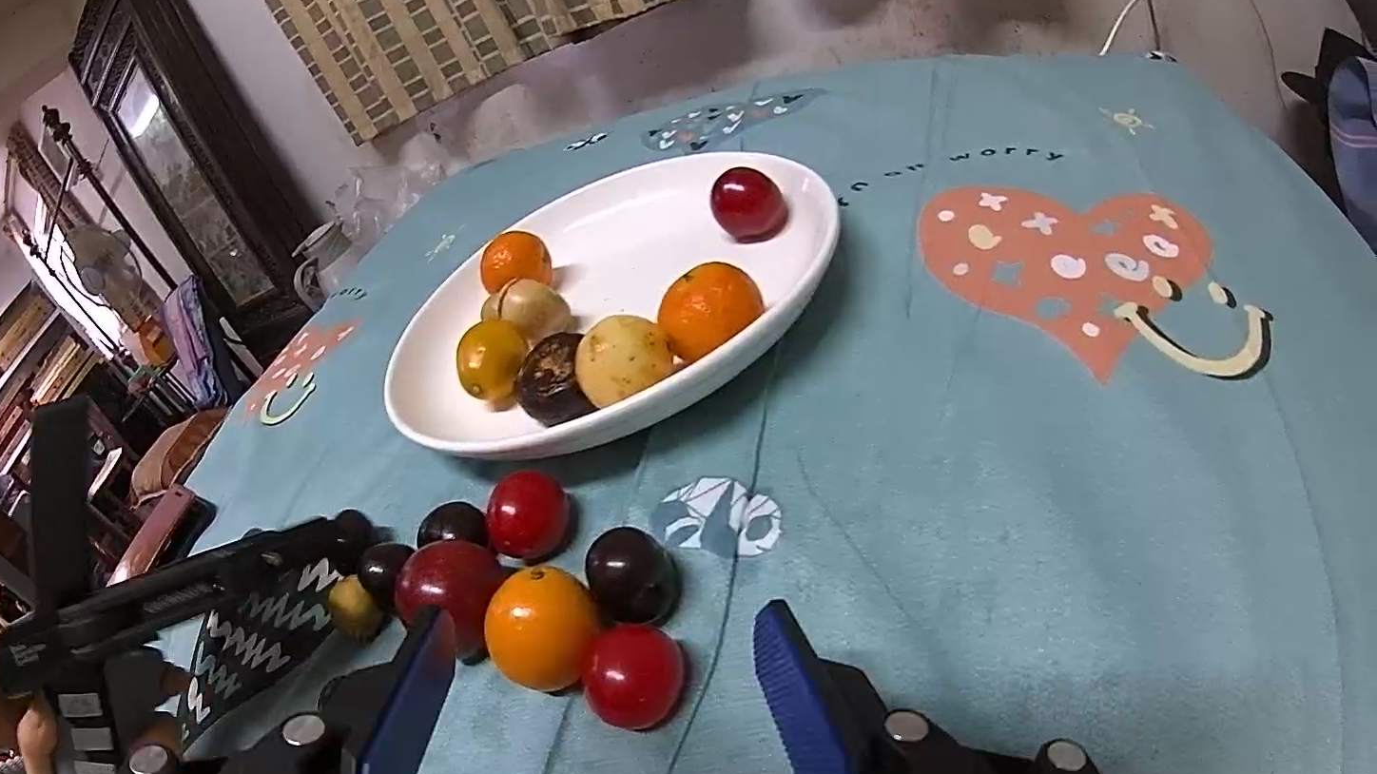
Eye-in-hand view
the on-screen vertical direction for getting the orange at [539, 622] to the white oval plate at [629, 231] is up
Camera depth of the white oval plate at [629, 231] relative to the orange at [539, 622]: farther.
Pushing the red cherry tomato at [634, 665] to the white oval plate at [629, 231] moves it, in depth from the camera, farther
